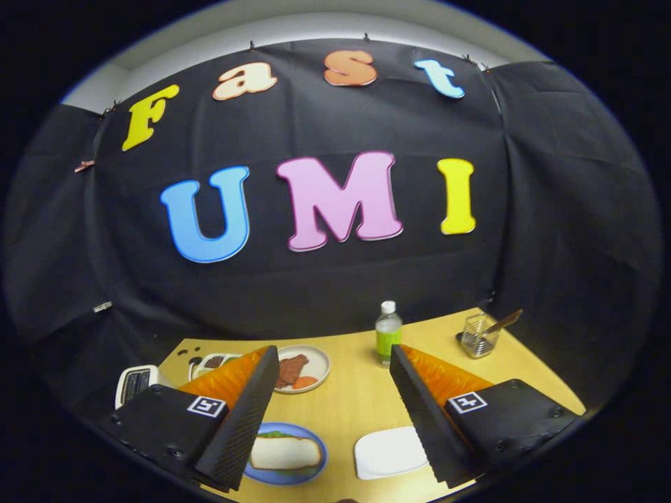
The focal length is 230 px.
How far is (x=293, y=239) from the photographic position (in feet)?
2.274

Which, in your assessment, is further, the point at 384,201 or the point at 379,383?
the point at 384,201

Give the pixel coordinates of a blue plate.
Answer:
(293, 477)

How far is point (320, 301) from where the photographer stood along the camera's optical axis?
29.60 inches

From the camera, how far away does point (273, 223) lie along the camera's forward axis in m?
0.679

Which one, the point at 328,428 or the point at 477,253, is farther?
the point at 477,253

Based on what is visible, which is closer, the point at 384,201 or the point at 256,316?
the point at 384,201

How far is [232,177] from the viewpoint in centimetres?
63.1

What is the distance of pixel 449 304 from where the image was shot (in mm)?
820

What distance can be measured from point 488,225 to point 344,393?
856 millimetres

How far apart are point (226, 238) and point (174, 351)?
55.9cm

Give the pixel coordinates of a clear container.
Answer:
(479, 337)

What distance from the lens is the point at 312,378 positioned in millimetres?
504

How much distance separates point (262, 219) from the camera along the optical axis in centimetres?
67.3

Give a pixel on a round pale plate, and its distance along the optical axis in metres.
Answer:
[316, 363], 0.574 metres

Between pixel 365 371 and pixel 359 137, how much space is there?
2.577 feet

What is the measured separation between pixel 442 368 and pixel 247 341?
2.632 ft

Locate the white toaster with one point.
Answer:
(135,383)

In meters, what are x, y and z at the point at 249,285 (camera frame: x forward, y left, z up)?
(0.727, 0.291, -0.129)

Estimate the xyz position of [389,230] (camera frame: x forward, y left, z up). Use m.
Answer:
(0.714, -0.172, 0.079)

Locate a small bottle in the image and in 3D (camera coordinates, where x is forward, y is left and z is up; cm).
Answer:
(388, 334), at (48.1, -12.1, -21.6)

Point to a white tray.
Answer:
(387, 452)

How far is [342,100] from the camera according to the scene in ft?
1.974
